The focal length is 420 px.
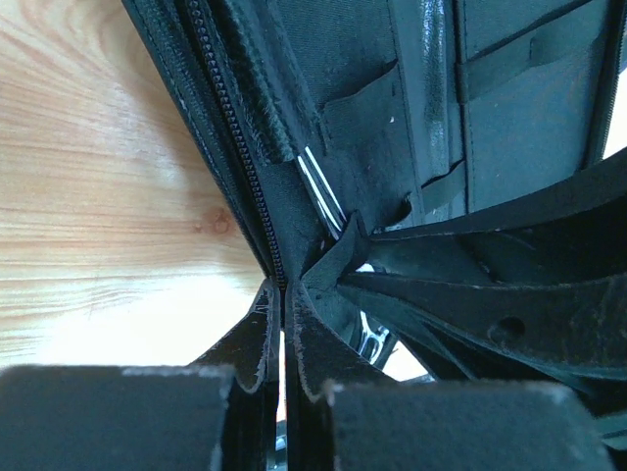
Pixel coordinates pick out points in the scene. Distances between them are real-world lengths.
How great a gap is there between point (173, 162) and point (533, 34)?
0.581 ft

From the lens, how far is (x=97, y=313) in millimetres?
137

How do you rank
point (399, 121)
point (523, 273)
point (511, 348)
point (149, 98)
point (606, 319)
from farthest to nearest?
point (399, 121), point (523, 273), point (149, 98), point (511, 348), point (606, 319)

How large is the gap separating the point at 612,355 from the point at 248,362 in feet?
0.21

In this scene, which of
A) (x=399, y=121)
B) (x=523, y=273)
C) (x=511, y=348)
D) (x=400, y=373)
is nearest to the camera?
(x=511, y=348)

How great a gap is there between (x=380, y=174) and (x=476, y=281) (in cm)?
5.8

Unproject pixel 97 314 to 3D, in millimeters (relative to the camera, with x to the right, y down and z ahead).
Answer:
(-73, 27, 137)

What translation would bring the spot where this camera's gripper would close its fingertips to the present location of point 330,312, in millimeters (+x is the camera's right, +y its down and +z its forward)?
(18, 13, 29)

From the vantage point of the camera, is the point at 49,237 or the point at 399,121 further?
the point at 399,121

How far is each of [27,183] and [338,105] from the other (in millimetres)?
101

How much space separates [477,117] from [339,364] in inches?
6.96

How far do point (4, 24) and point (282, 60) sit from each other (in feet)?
0.23

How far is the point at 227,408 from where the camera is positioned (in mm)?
32

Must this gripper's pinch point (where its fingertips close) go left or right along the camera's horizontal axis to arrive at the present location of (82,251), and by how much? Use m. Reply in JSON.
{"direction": "left", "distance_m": 0.060}

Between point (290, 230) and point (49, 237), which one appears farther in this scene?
point (290, 230)

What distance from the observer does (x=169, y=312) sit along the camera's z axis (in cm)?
15.5

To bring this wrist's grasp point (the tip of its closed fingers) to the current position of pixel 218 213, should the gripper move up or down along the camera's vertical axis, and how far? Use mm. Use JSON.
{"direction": "up", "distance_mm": 27}

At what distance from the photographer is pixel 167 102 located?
4.88 inches

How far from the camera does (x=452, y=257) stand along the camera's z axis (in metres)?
0.16

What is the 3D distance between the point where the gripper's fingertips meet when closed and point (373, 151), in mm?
68

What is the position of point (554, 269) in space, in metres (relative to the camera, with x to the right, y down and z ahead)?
(0.073, 0.010, 0.134)

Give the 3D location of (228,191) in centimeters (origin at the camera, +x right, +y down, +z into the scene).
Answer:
(-2.7, -1.4, 13.2)

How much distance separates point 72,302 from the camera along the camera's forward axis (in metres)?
0.13

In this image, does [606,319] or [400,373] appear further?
[400,373]

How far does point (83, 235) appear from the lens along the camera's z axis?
124mm

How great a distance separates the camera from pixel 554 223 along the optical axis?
0.12m

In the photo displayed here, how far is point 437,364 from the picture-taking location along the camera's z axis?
0.503ft
